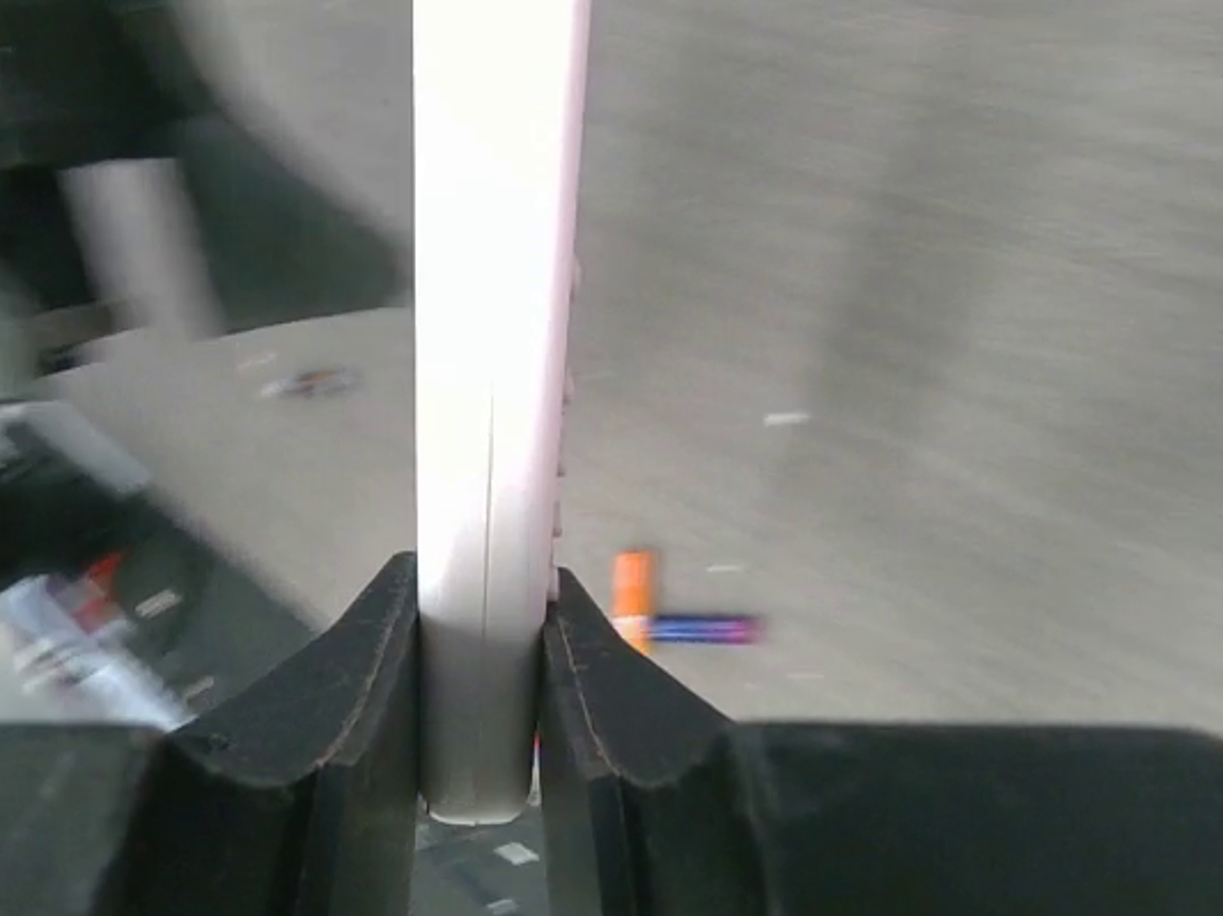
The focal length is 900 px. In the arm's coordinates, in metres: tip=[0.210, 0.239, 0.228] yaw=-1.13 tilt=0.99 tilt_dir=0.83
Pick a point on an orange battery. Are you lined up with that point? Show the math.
Orange battery: pixel (634, 604)
Where the gripper would land if lowered straight down: (776, 527)
Gap right in the picture: about -0.056 m
Gap up in the picture: about -0.033 m
Picture right, in the arm's axes = (cos(yaw), sin(yaw)) = (cos(-1.13), sin(-1.13)) = (0.427, -0.904)
Picture up, in the arm's axes = (-sin(yaw), cos(yaw)) = (0.904, 0.427)
Move = gap right * picture right + gap up * picture up = -0.056 * (0.427, -0.904) + (-0.033) * (0.904, 0.427) = (-0.054, 0.037) m
Goal = tip + move = (0.210, 0.239) + (-0.054, 0.037) = (0.156, 0.276) m
Distance to move = sqrt((-0.054)^2 + 0.037^2) = 0.065 m
Lined up (within 0.02 m)? 0.065 >= 0.02, so no
